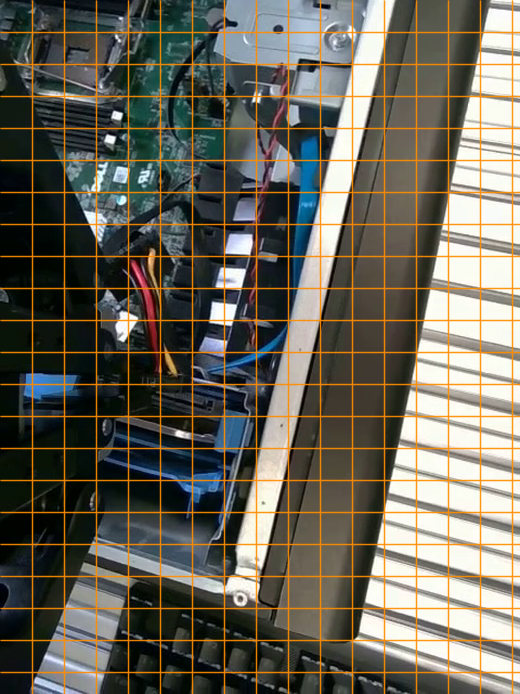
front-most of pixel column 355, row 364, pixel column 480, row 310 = pixel column 355, row 364
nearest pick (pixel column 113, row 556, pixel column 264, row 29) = pixel column 113, row 556
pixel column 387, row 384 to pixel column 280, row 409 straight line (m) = 0.039
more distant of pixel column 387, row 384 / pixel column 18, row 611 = pixel column 387, row 384
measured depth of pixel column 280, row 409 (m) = 0.153
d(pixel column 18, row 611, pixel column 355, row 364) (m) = 0.116
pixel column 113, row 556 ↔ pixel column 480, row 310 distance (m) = 0.295
